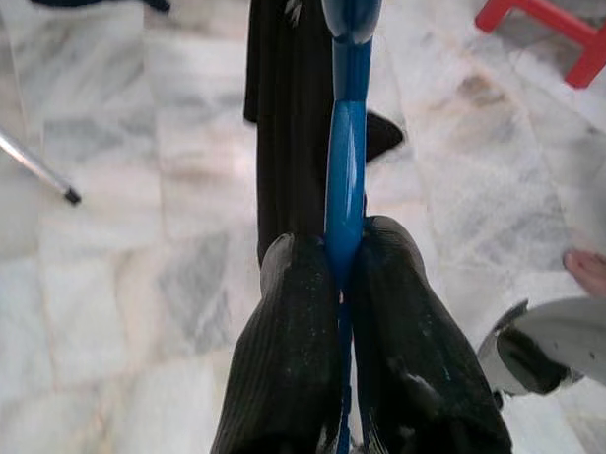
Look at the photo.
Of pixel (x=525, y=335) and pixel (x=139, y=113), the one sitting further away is pixel (x=139, y=113).
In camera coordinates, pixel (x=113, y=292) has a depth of 87.2 cm.
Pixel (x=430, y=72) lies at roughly 106.4 cm from the camera.
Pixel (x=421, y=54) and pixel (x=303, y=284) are 116.3 cm apart.
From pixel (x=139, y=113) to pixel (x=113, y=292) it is 44.4 cm.
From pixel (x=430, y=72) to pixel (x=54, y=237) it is 101.2 cm.
